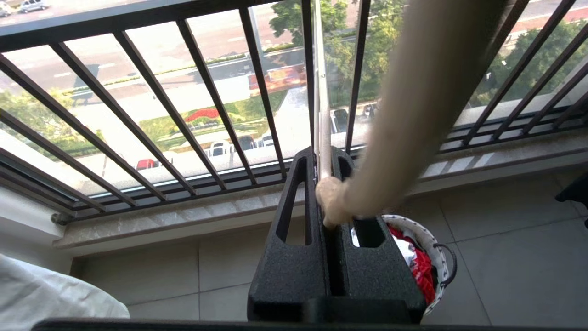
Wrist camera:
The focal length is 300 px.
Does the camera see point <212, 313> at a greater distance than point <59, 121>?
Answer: Yes
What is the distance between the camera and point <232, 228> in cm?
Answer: 124.7 cm
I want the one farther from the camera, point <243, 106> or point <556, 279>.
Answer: Point <556, 279>
